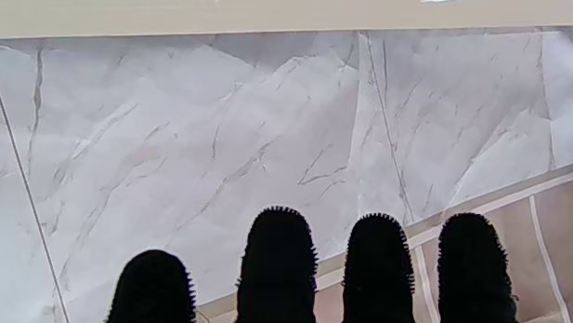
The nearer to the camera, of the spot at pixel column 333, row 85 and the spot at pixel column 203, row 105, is the spot at pixel column 203, row 105.
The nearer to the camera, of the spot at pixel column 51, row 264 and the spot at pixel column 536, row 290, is the spot at pixel column 51, row 264.
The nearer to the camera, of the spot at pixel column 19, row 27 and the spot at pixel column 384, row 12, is the spot at pixel column 19, row 27.
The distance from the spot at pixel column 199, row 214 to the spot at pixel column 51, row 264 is 6 in.
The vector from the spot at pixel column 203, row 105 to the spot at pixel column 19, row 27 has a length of 8 in.
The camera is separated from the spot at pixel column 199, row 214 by 22 in.
